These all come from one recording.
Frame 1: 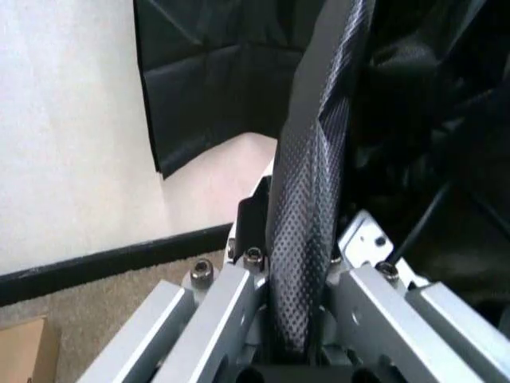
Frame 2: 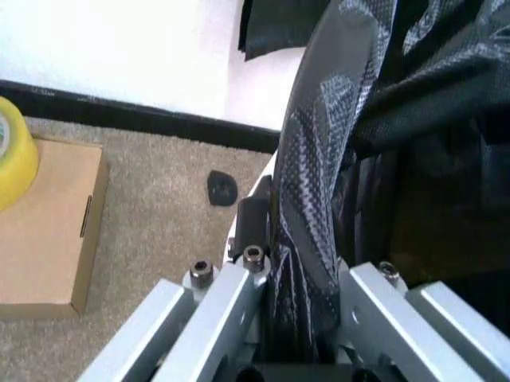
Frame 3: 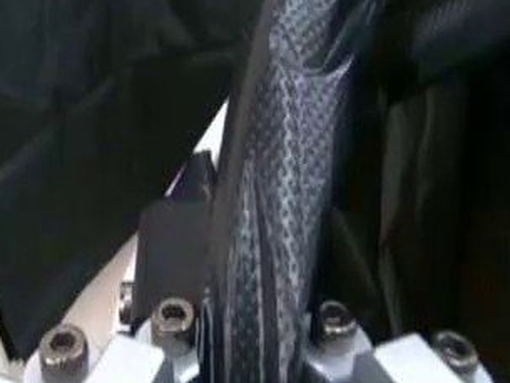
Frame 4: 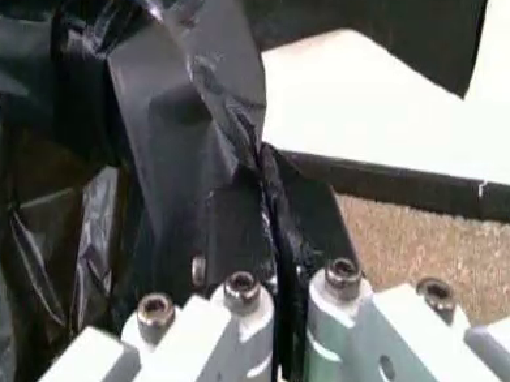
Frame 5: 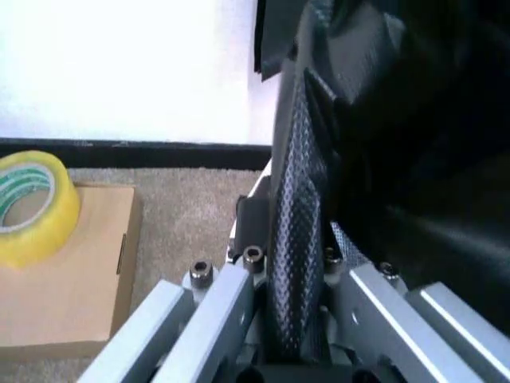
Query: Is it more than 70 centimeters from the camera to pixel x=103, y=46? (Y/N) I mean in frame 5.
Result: N
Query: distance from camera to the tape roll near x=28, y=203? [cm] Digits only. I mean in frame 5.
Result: 37.5
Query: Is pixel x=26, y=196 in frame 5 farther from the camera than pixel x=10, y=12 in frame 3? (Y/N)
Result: Y
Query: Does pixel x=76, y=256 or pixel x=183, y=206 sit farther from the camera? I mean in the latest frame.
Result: pixel x=183, y=206
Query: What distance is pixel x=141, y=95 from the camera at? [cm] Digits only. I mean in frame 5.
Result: 41.8
